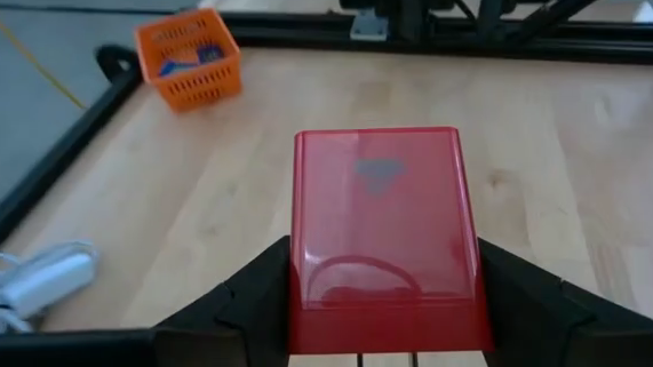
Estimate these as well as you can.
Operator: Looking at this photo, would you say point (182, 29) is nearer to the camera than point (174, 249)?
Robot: nope
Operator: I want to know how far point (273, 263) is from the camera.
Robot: It's roughly 3.4 inches from the lens.
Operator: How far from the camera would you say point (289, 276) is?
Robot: Roughly 3.4 inches from the viewpoint.
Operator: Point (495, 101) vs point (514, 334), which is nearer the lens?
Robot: I'd say point (514, 334).
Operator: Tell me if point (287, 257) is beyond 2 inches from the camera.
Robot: yep
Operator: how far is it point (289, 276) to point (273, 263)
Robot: Approximately 0.2 inches.
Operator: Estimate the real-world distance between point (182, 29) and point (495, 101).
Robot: Around 17.1 inches, point to point.
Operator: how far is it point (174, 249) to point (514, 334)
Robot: About 12.7 inches.
